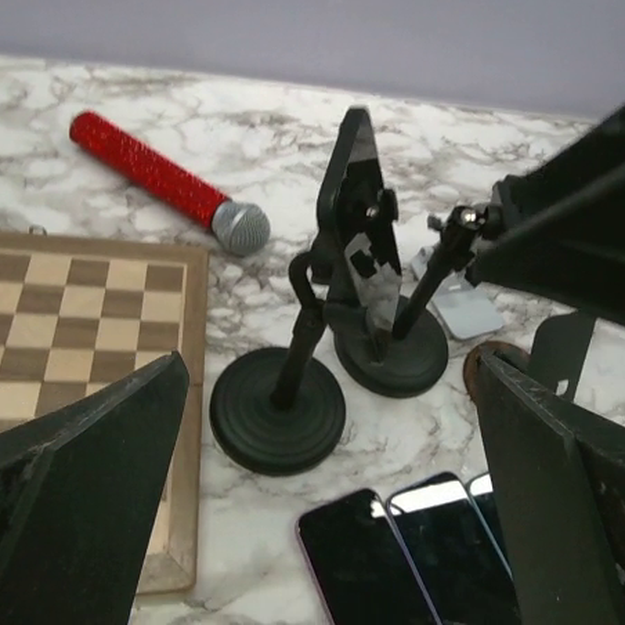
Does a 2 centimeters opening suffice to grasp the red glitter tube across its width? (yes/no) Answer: No.
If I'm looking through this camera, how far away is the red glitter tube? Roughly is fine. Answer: 54 centimeters.
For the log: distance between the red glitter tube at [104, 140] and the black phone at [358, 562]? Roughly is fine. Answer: 46 centimeters.
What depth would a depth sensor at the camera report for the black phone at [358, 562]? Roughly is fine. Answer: 39 centimeters.
